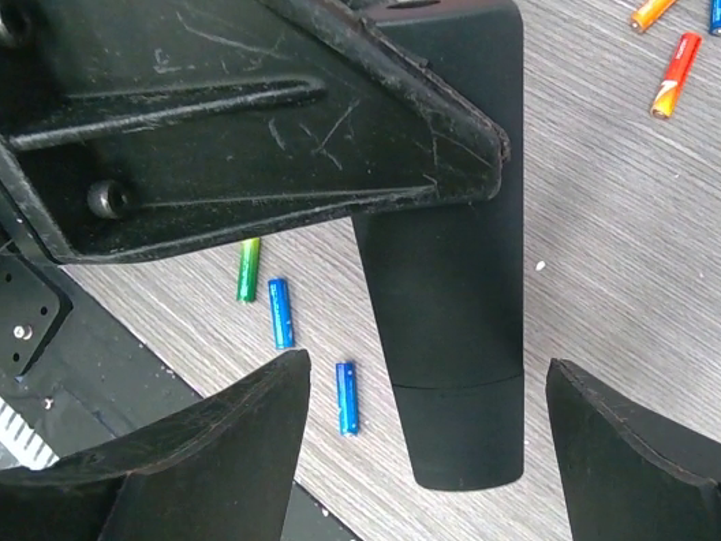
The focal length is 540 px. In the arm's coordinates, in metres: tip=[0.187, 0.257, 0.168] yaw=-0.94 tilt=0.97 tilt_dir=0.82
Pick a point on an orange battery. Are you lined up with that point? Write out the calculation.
Orange battery: at (690, 43)
Going straight down, the gripper lands at: (426, 367)
Gap right in the image ≈ 0.096 m
Gap up in the image ≈ 0.159 m
Image right, in the arm's axes = (cos(yaw), sin(yaw)) = (cos(-0.94), sin(-0.94)) = (0.590, -0.808)
Image up, in the arm's axes = (-sin(yaw), cos(yaw)) = (0.808, 0.590)
Move = gap right · image right + gap up · image up = 0.096 · (0.590, -0.808) + 0.159 · (0.808, 0.590) = (0.185, 0.016) m
New position = tip + move = (0.187, 0.257) + (0.185, 0.016) = (0.372, 0.273) m
Distance to move = √(0.185² + 0.016²) = 0.186 m
Lined up (within 0.02 m)? 0.186 ≥ 0.02, so no
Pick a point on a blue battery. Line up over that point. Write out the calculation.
Blue battery: at (347, 399)
Going straight down, the gripper lands at: (426, 367)
Gap right in the image ≈ -0.089 m
Gap up in the image ≈ -0.028 m
Image right, in the arm's axes = (cos(yaw), sin(yaw)) = (cos(-0.94), sin(-0.94)) = (0.590, -0.808)
Image up, in the arm's axes = (-sin(yaw), cos(yaw)) = (0.808, 0.590)
Move = gap right · image right + gap up · image up = -0.089 · (0.590, -0.808) + (-0.028) · (0.808, 0.590) = (-0.075, 0.055) m
New position = tip + move = (0.187, 0.257) + (-0.075, 0.055) = (0.112, 0.312) m
Distance to move = √((-0.075)² + 0.055²) = 0.093 m
Already lined up (within 0.02 m)? 0.093 ≥ 0.02, so no
